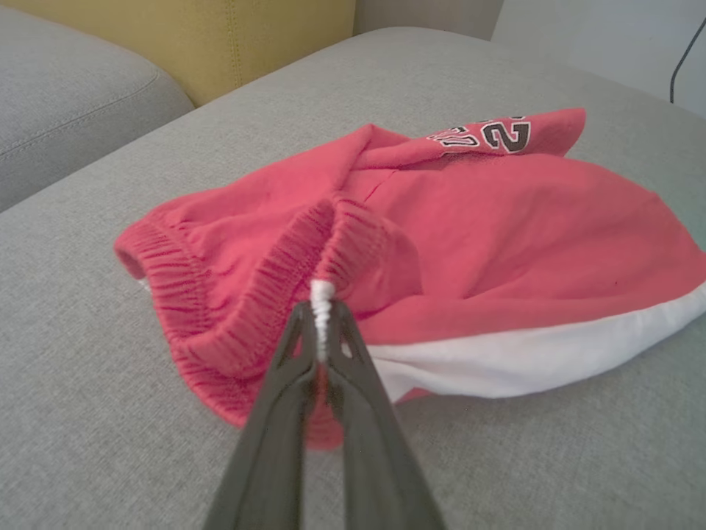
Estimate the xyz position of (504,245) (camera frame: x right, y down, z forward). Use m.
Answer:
(0.073, -0.009, 0.182)

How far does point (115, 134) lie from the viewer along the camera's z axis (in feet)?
1.300

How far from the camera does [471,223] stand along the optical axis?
0.594ft

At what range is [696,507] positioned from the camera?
150 mm

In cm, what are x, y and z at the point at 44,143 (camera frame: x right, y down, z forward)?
(-31.8, -12.7, 34.1)

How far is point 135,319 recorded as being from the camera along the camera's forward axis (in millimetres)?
161

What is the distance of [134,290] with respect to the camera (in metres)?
0.173

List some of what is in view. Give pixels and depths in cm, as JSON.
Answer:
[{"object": "ribbed elastic waistband", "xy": [193, 294], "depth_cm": 11.6}, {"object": "mustard-yellow cushion", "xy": [216, 37], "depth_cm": 45.4}]

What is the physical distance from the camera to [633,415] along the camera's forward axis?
16.8cm

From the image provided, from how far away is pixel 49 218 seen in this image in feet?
0.697

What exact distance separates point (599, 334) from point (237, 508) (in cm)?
16.8

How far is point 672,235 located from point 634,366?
0.105 meters

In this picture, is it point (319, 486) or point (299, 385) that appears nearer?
point (299, 385)

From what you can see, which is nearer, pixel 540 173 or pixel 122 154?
pixel 540 173

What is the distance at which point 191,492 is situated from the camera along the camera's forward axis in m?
0.120

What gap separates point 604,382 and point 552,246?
2.75 inches

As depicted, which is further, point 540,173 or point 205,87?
point 205,87

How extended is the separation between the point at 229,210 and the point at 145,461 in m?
0.101
